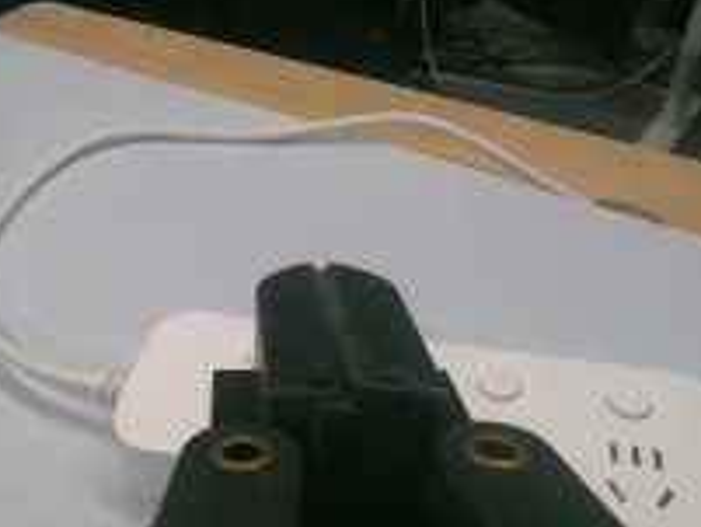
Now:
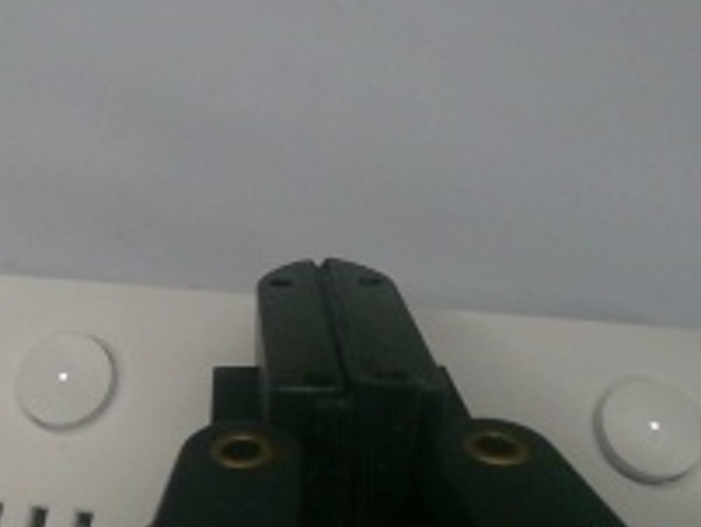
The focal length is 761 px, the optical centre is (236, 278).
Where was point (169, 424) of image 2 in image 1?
hidden
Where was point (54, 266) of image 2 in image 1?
hidden
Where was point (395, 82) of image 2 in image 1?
[513, 288]
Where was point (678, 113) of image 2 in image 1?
[665, 311]
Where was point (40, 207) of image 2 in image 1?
hidden
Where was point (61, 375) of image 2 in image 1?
hidden
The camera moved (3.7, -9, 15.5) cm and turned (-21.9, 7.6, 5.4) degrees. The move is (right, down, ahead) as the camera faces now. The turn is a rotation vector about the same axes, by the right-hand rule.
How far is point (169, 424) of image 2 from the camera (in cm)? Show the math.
In image 1: hidden, so can't triangulate
Depth ≈ 10.9 cm
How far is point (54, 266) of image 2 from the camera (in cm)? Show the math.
In image 1: hidden, so can't triangulate
Depth ≈ 15.5 cm
